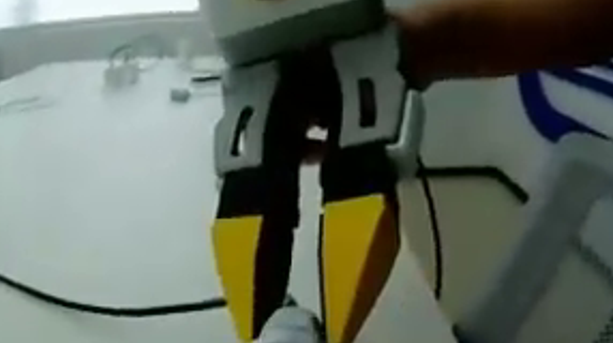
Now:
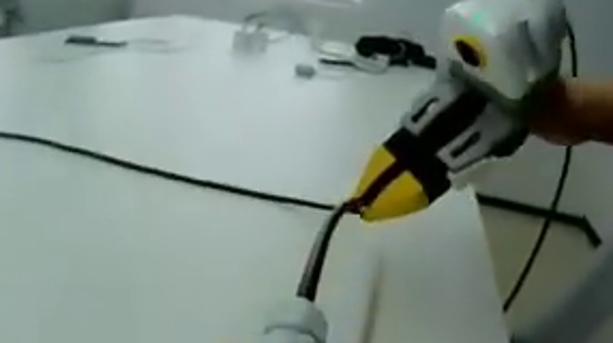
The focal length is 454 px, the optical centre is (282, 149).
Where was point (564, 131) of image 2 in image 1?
moved
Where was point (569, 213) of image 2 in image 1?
[466, 165]
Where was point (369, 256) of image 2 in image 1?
hidden
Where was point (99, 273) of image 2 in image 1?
out of view
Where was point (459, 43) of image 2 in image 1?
moved
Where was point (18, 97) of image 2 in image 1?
out of view
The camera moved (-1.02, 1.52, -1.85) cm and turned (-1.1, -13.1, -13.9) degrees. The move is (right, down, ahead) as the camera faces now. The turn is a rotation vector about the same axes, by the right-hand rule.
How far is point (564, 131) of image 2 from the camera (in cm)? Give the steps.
Match in image 1: it moved, so can't triangulate
Depth ≈ 30.3 cm
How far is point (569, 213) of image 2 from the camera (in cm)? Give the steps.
Match in image 1: (466, 165)
Lens distortion: too large to triangulate
Depth ≈ 218.8 cm
